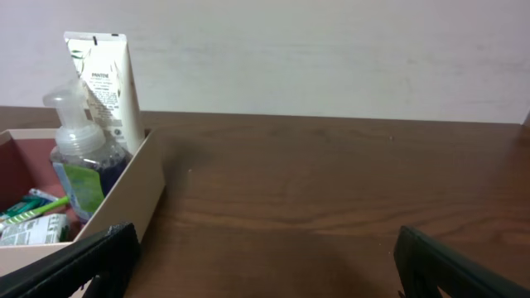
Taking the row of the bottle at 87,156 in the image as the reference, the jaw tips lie below it.
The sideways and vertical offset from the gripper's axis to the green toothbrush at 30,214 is 276 millimetres left and 132 millimetres down.
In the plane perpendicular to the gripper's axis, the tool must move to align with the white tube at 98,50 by 172 millimetres left and 49 millimetres up.
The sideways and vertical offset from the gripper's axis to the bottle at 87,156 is 178 millimetres left and 49 millimetres down.
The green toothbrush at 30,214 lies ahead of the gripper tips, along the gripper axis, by 180 millimetres.
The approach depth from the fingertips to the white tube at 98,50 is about 220 millimetres.
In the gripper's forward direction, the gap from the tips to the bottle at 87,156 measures 168 millimetres.
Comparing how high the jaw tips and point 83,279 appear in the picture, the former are higher.
